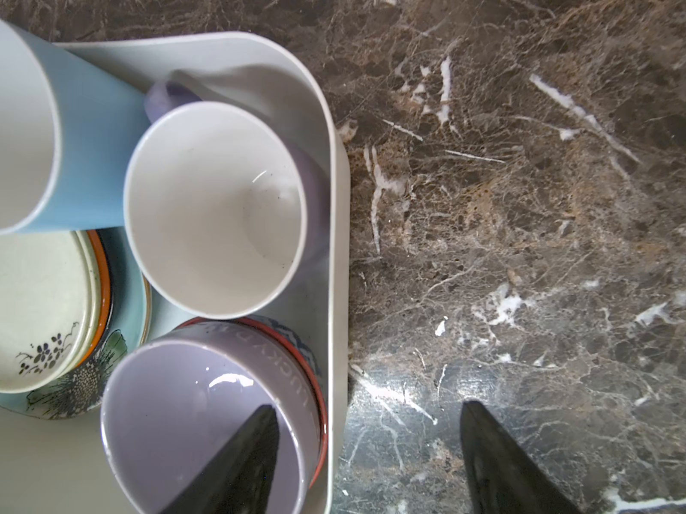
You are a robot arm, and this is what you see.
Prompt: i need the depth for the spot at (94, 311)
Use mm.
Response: 209

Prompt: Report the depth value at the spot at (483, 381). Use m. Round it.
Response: 0.20

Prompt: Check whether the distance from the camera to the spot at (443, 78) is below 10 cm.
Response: No.

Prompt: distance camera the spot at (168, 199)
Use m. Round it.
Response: 0.16

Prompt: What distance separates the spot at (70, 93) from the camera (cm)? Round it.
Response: 12

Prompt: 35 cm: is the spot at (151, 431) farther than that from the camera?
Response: No.

